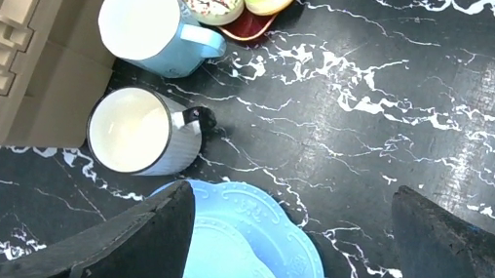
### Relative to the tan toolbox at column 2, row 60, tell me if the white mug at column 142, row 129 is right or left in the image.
right

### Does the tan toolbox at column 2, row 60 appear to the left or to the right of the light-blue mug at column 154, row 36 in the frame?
left

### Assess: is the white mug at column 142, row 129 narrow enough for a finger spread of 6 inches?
yep

